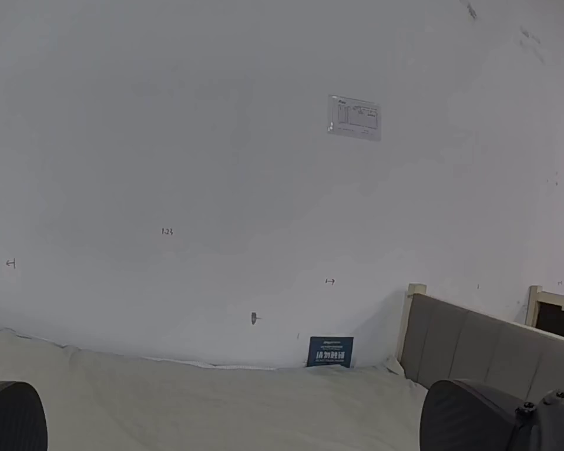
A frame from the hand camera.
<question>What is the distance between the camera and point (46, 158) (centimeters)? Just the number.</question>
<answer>104.4</answer>
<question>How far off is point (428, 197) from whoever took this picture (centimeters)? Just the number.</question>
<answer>133.4</answer>
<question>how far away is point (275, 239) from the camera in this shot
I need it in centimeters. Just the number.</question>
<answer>120.8</answer>
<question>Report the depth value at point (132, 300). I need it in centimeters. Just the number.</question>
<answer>110.1</answer>
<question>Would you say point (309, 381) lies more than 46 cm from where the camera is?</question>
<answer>Yes.</answer>
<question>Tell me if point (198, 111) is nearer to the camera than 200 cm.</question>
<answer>Yes.</answer>
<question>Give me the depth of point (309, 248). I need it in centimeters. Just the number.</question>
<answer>123.2</answer>
